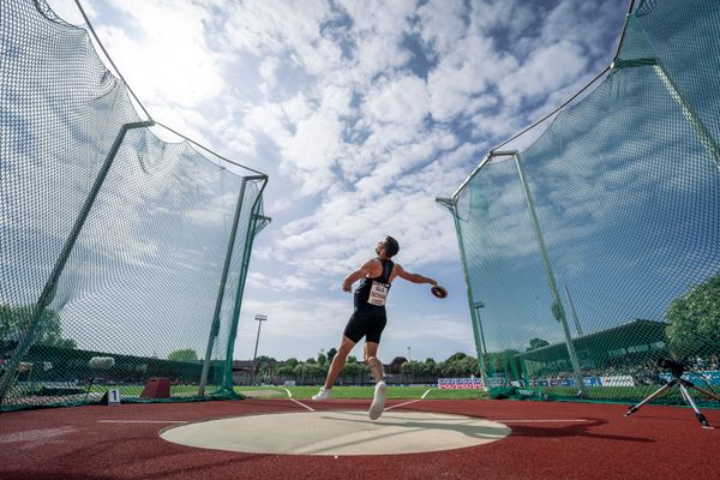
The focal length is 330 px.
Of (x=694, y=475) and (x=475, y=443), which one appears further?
(x=475, y=443)

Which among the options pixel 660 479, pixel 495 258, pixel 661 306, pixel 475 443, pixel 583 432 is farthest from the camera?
pixel 495 258

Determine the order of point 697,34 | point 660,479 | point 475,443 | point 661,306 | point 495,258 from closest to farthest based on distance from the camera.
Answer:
point 660,479 < point 475,443 < point 697,34 < point 661,306 < point 495,258

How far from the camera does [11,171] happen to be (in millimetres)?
4023

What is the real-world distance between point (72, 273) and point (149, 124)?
301 centimetres

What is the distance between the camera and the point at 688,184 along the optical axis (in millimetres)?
4746

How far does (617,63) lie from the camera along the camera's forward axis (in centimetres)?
559

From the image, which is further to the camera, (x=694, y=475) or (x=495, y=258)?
(x=495, y=258)

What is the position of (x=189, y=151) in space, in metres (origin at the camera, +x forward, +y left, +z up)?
(7.85, 4.10, 2.12)

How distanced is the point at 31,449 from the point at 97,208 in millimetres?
4266

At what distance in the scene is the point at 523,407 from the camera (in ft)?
18.6

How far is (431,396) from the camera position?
1043 cm

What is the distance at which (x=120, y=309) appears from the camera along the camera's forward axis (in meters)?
5.91

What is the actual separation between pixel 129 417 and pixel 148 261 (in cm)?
324

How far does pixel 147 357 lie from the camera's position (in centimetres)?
639

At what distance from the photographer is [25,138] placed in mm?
4172

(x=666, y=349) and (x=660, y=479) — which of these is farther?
(x=666, y=349)

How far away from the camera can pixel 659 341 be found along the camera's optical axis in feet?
17.5

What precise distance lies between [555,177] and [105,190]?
8802 mm

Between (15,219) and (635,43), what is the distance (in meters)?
9.28

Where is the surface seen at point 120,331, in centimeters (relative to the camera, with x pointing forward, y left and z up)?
(591, 432, -166)

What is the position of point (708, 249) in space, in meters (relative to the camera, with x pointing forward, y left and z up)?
(4.59, -4.89, -0.13)

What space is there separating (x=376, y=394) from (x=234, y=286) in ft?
21.5
